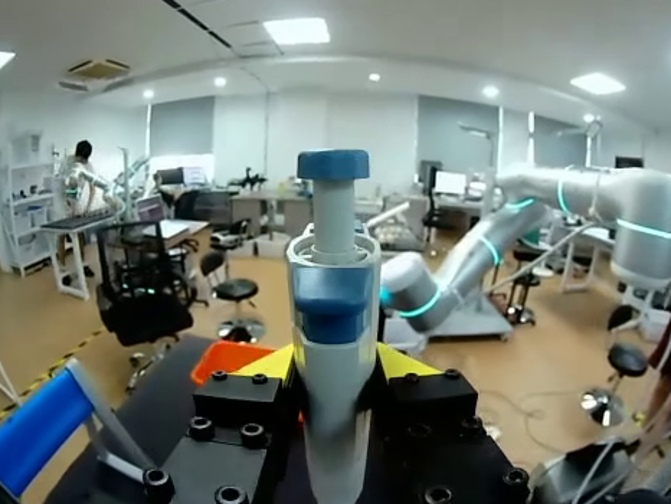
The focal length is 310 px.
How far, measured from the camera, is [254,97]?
4813mm

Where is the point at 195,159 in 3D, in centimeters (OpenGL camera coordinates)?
(-266.4, 172.8, -517.4)

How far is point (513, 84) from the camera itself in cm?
315.7

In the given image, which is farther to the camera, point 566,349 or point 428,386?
point 566,349

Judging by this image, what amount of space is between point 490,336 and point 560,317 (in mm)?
996

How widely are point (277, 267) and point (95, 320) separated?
2141 millimetres

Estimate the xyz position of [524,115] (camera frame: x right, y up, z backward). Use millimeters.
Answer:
(3685, 2567, -4666)

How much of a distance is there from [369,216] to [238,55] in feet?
8.676

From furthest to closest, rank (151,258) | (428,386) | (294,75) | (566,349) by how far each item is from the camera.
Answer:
(294,75) > (566,349) > (151,258) > (428,386)

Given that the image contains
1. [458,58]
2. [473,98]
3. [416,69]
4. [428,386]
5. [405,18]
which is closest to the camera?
[428,386]

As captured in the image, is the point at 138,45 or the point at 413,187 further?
the point at 413,187

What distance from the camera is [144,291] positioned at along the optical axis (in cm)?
162.4

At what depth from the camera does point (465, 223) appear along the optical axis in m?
4.981

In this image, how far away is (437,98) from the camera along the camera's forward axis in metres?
4.710

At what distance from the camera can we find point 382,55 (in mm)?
3137

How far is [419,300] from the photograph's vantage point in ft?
1.937

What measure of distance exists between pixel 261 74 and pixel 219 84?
2.844ft

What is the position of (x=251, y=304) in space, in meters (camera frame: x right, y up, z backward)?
(-0.752, -0.478, -2.654)

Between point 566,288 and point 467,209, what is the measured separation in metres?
2.351

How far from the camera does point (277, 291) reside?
2978mm

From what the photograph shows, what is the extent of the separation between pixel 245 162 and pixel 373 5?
3773 mm

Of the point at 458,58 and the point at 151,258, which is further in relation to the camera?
the point at 458,58

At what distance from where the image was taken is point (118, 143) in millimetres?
4431
